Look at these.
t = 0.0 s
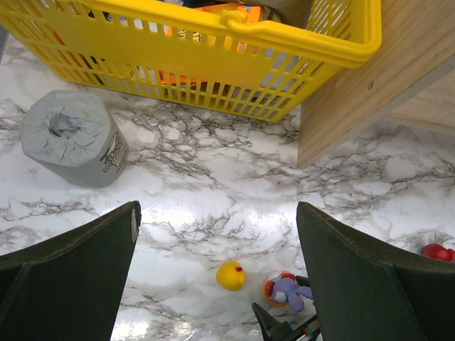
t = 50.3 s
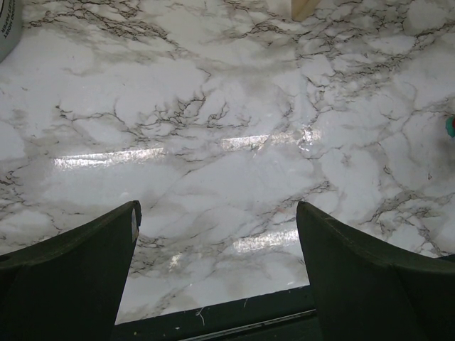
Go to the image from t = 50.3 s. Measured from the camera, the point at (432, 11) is 38.8 cm away.
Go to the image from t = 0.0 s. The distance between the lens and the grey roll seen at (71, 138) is 33.2 cm.
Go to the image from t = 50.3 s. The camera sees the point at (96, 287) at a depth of 10.2 cm.
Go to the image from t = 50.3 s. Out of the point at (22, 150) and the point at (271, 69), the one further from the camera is the point at (271, 69).
